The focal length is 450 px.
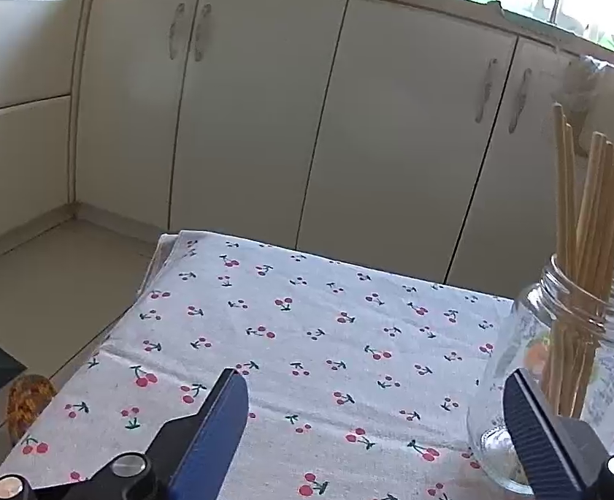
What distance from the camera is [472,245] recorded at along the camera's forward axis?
98.5 centimetres

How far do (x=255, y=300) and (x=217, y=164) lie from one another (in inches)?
32.67

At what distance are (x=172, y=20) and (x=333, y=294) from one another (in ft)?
3.100

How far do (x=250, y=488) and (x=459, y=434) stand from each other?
12.7cm

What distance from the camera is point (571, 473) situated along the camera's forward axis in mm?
66

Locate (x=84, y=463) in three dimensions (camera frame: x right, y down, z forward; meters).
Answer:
(-0.107, 0.096, 0.173)

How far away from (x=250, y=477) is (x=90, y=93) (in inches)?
48.77

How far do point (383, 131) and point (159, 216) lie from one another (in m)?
0.653

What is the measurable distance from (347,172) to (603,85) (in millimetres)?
585

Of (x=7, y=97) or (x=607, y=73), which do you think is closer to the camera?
(x=607, y=73)

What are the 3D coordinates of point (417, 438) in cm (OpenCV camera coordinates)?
(5.9, 10.6, 23.0)

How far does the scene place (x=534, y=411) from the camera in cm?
8.6

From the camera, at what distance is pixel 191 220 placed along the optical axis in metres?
1.185

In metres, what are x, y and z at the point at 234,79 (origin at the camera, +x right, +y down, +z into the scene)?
(-0.179, -0.400, 1.004)

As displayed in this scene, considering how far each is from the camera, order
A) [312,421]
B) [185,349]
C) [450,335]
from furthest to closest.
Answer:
[450,335], [185,349], [312,421]

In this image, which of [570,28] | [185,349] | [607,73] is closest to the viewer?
[185,349]

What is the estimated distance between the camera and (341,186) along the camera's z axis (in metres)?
1.031

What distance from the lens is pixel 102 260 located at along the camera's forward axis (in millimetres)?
1139

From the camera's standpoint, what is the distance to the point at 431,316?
0.354 meters

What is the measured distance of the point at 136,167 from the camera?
1.171 m

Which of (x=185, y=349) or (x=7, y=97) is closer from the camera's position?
(x=185, y=349)

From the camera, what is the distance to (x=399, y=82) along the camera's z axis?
0.904 metres

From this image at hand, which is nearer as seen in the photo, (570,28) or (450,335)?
(450,335)
